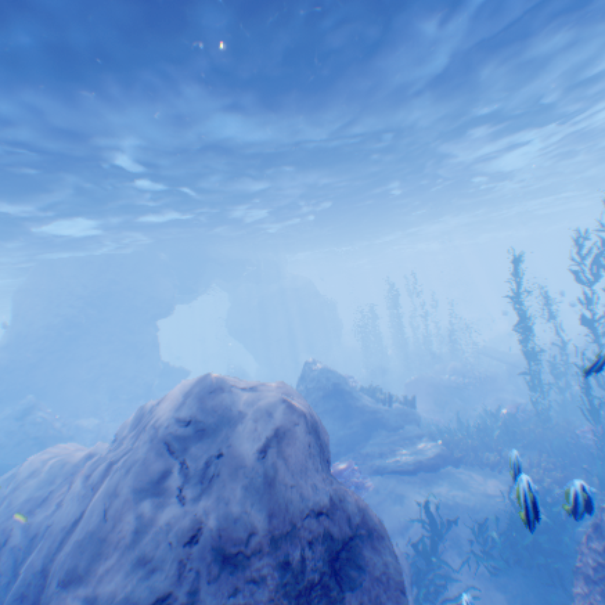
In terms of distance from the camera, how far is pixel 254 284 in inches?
1514

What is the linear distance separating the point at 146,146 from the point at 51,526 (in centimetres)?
1105

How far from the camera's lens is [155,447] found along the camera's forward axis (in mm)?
6727

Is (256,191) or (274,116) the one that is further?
(256,191)

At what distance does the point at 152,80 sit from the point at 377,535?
1079 centimetres

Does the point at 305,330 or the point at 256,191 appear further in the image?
the point at 305,330

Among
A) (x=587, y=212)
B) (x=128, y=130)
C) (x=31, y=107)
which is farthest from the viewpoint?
(x=587, y=212)

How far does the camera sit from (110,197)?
18196 millimetres

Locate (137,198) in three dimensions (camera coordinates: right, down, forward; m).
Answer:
(-7.04, -4.45, 18.98)

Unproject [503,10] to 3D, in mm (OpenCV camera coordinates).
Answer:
(4780, -6946, 10392)

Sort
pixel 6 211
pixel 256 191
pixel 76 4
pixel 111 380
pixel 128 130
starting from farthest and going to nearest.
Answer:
pixel 111 380
pixel 256 191
pixel 6 211
pixel 128 130
pixel 76 4

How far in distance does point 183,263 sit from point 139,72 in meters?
22.5

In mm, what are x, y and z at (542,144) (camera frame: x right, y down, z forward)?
(11954, -7869, 21865)

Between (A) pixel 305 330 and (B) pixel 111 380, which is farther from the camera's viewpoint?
(A) pixel 305 330

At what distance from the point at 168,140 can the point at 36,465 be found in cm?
982

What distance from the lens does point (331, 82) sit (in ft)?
40.3

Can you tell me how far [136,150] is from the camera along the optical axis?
14.3 metres

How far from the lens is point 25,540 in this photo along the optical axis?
837 centimetres

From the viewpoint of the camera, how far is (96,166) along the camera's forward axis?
49.3 ft

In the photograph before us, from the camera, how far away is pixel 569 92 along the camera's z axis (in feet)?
52.3

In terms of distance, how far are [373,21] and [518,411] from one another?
15.1 meters

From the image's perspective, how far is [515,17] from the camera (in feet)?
35.3

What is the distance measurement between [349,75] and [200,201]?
10.9 metres
